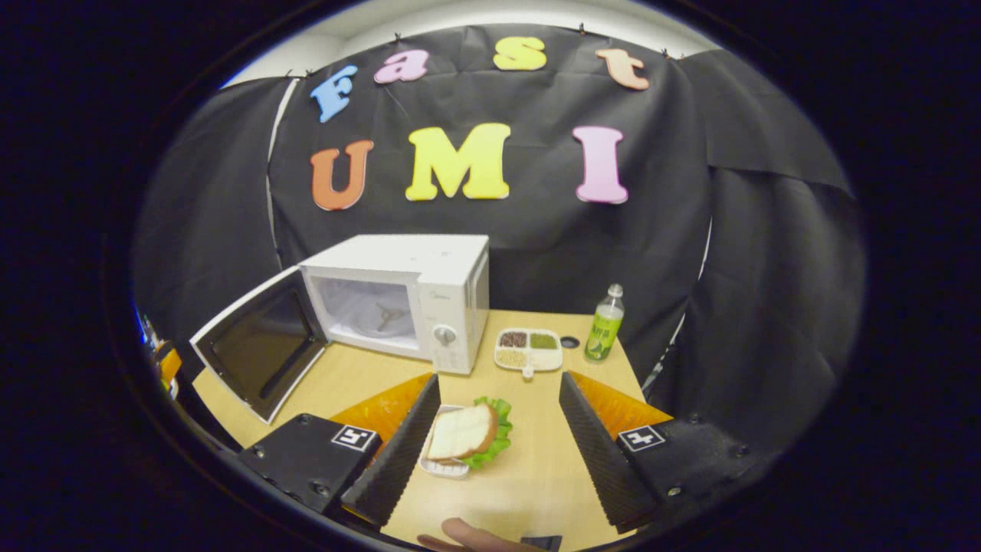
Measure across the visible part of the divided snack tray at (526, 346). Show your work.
Real span ≈ 15.9 cm
Edge pixels: (494, 352), (562, 352)
Span in pixels = 562 − 494 = 68 px
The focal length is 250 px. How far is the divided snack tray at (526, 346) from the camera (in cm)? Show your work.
Distance = focal length × real span / span in pixels = 250 × 15.9 / 68 = 58.5 cm
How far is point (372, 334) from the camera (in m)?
0.546
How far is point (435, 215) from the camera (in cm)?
75.0
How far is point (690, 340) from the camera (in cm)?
65.4
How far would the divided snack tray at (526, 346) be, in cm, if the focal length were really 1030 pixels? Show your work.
Distance = focal length × real span / span in pixels = 1030 × 15.9 / 68 = 240.8 cm
